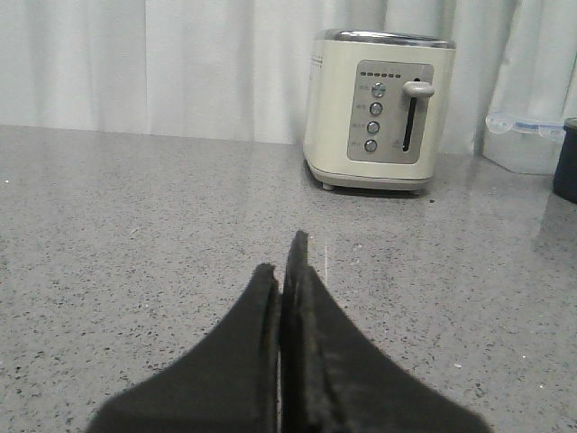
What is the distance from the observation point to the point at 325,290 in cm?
9.9

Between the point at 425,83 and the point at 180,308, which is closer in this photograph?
the point at 180,308

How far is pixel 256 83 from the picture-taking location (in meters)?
0.732

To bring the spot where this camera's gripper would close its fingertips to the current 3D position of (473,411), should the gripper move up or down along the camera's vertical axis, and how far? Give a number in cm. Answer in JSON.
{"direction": "down", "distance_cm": 7.3}

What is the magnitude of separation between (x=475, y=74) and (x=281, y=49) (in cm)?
31.0

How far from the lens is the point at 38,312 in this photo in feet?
0.903

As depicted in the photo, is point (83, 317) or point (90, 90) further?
point (90, 90)

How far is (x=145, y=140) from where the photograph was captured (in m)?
0.717

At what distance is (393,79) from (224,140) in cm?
36.0

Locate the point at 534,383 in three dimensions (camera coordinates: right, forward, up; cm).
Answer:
(13.3, 24.4, -10.1)

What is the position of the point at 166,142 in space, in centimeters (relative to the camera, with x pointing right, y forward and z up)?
(-19.5, 70.8, 8.8)

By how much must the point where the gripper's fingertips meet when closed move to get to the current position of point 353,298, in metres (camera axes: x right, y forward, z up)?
(0.046, 0.197, -0.037)

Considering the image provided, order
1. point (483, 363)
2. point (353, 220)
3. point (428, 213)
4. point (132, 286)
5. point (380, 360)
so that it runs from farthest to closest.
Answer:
point (428, 213)
point (353, 220)
point (132, 286)
point (483, 363)
point (380, 360)

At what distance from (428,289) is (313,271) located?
0.807 ft

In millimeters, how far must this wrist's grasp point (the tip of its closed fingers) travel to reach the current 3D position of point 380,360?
47

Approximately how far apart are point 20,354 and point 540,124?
68.0 centimetres

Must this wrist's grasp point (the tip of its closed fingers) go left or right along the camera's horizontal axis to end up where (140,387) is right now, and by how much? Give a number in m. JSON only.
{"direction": "left", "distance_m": 0.019}

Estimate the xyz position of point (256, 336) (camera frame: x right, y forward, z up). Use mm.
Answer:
(-6, 77, -24)

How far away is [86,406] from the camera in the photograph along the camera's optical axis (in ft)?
0.689

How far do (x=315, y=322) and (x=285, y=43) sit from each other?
68.7cm

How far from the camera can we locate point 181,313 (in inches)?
11.14

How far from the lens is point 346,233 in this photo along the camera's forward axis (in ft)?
1.374

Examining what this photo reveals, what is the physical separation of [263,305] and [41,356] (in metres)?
0.207

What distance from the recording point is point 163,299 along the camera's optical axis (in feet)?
0.974

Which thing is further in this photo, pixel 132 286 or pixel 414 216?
pixel 414 216

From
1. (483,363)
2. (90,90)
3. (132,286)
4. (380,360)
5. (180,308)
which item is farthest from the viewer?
(90,90)

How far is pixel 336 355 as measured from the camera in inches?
2.84
